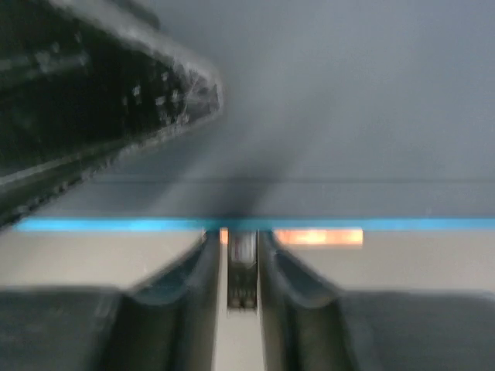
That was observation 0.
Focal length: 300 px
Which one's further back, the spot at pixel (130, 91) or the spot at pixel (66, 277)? the spot at pixel (66, 277)
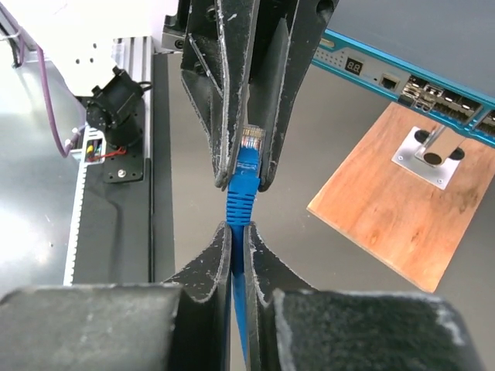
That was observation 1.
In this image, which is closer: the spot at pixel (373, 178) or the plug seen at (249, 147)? the plug seen at (249, 147)
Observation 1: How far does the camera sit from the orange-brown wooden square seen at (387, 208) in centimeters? 49.9 centimetres
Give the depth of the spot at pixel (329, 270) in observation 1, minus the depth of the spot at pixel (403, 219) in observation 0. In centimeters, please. 33.5 centimetres
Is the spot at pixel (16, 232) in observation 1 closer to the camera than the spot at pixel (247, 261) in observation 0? no
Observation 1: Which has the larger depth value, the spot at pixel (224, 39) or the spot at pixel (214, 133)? the spot at pixel (214, 133)
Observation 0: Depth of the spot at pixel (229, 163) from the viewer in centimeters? 12.8 centimetres
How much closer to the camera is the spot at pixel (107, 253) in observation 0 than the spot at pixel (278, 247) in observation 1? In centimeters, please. 7.3 centimetres
